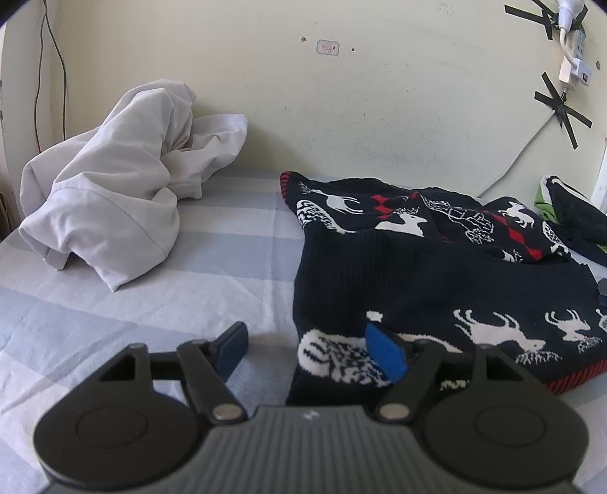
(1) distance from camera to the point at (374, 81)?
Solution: 0.398 m
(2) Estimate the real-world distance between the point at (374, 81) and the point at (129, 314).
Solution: 0.467 m
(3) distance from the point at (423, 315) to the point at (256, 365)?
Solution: 0.109 m
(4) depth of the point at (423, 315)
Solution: 0.168 m
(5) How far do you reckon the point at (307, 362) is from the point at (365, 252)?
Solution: 0.093 m
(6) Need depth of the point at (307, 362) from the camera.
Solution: 0.132 m
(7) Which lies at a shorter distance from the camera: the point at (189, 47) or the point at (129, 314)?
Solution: The point at (129, 314)
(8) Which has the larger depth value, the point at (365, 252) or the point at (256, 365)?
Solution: The point at (365, 252)
